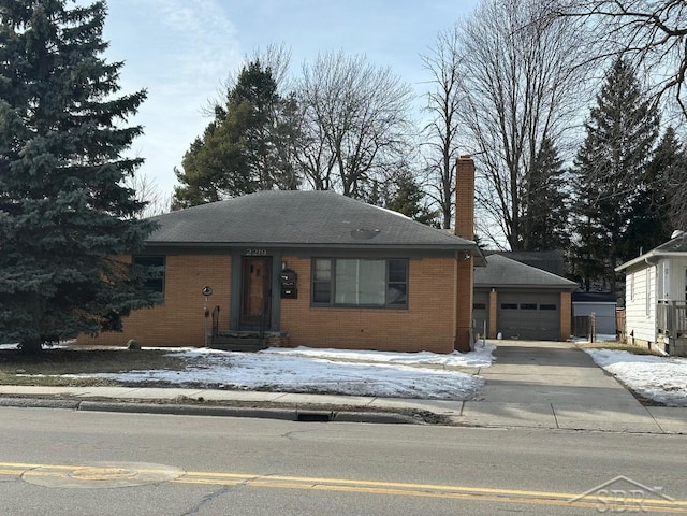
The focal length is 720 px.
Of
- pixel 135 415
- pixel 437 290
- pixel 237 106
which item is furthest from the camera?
pixel 237 106

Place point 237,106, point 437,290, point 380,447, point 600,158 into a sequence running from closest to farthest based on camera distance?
point 380,447 < point 600,158 < point 437,290 < point 237,106

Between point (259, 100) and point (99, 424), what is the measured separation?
4097 centimetres

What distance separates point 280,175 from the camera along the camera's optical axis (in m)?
47.1

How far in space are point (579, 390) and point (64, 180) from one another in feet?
40.2

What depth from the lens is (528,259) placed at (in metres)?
45.4

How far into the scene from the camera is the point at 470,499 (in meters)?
6.32

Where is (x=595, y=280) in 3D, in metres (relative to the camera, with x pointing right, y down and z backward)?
(18.83, 1.65, -54.06)

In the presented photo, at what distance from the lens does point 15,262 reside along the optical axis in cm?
1673

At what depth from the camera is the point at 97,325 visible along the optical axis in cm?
1725

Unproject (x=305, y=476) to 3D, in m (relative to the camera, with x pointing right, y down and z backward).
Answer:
(-0.37, 2.13, -7.05)

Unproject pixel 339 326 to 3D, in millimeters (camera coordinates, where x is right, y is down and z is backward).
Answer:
(-112, 2036, -21578)

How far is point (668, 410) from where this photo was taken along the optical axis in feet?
39.5

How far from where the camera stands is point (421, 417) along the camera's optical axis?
11070 mm

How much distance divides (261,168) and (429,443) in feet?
132

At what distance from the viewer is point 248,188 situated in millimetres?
46750

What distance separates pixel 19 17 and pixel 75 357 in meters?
8.32

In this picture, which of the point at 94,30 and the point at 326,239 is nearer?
the point at 94,30

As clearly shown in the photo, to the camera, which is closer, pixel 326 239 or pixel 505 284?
pixel 326 239

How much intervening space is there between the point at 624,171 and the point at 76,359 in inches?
536

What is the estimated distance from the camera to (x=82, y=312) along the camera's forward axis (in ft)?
61.1

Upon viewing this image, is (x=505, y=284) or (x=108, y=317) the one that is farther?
(x=505, y=284)

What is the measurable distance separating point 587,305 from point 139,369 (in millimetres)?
32235
